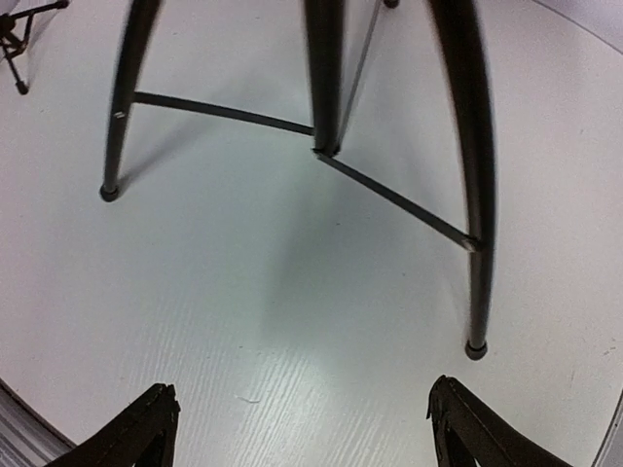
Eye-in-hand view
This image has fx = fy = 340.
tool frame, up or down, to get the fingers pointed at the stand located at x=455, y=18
Up.
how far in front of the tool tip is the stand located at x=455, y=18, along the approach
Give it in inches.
0.9 inches.
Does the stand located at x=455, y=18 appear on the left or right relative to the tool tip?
Right.
